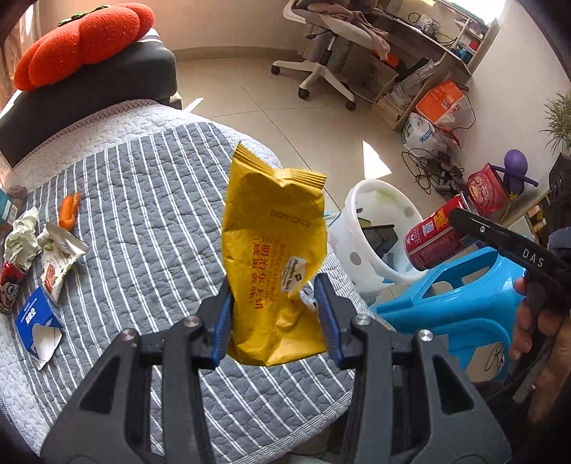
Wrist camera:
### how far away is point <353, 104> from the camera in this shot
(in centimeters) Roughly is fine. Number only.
113

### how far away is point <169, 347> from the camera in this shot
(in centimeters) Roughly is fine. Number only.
6

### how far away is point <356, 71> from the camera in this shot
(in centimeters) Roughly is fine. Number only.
137

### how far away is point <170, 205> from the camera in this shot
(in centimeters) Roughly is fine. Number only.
27

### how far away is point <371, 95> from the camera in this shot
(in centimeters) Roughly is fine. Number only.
143

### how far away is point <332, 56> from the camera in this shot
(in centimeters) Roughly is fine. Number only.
121

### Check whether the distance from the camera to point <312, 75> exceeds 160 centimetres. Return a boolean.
False

